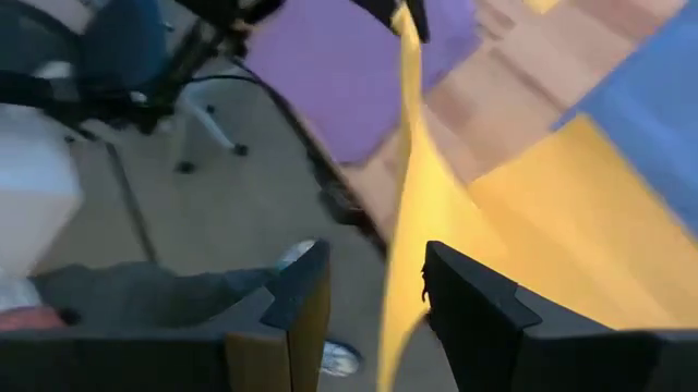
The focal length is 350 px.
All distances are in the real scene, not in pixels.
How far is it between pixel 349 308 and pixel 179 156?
4.042 ft

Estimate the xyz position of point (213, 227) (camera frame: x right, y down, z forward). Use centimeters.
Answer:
(-64.0, 14.0, 165.6)

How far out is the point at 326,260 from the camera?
0.291 feet

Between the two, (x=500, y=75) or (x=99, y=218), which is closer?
(x=500, y=75)

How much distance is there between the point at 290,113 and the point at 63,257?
256.5 centimetres

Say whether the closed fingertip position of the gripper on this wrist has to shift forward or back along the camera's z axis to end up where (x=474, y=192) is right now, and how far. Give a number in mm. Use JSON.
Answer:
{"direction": "forward", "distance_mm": 281}

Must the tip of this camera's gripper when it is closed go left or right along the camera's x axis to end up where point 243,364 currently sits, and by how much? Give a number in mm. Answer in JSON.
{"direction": "left", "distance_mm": 21}

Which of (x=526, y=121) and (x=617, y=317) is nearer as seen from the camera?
(x=617, y=317)

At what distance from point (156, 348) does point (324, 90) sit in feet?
1.662

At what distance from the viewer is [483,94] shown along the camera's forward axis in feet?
1.317

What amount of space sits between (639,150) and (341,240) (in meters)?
1.057

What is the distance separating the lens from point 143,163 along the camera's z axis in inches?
79.40

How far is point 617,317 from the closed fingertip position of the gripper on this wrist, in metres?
0.321

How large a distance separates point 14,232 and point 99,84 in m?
2.333

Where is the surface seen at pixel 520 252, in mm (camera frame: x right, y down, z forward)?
(175, 56, 359)

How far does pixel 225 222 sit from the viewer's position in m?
1.624

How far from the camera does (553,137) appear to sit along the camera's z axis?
36.0cm

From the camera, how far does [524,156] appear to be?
371 mm

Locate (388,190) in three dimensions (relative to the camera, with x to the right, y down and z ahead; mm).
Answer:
(49, -9, 440)

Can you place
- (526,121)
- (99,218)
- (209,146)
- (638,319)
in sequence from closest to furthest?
1. (638,319)
2. (526,121)
3. (209,146)
4. (99,218)

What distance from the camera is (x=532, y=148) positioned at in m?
0.368

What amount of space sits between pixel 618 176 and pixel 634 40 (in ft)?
0.443

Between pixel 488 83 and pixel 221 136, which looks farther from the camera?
pixel 221 136

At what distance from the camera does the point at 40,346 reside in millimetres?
33

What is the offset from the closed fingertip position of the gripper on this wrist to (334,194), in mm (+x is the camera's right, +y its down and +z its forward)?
(-29, -22, 315)

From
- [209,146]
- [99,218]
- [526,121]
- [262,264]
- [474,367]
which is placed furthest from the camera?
[99,218]

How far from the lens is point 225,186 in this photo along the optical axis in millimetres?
1661
